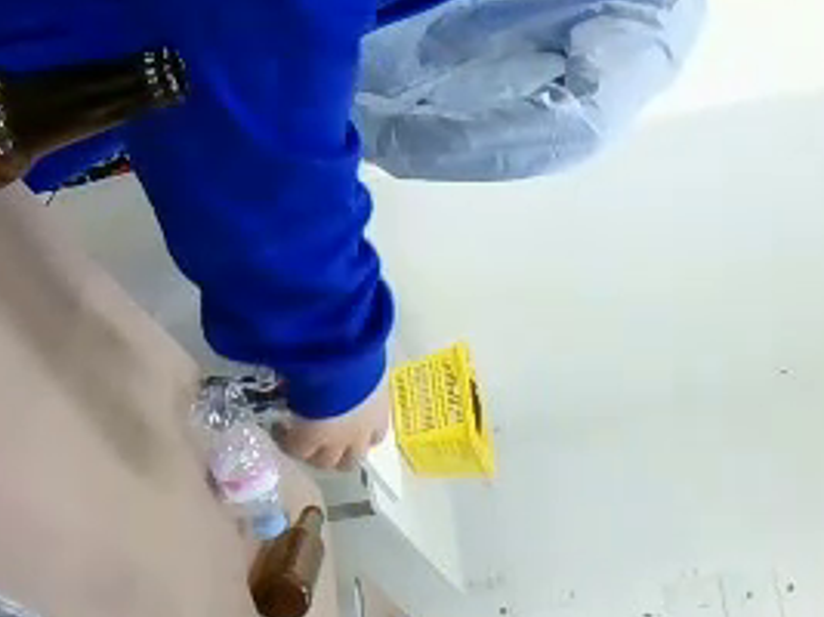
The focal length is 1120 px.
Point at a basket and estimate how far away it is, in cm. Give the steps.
Position in the image: (433, 390)
Endpoints: (428, 359), (451, 477)
Apparent size = √((451 − 428)² + (477 − 359)²) = 120 px
Physical size ≈ 27.7 cm
Depth = focal length × physical size / apparent size = 1120 × 27.7 / 120 = 258.5 cm
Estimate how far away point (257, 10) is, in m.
0.544
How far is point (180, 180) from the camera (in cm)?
62.7
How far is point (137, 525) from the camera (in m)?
0.785
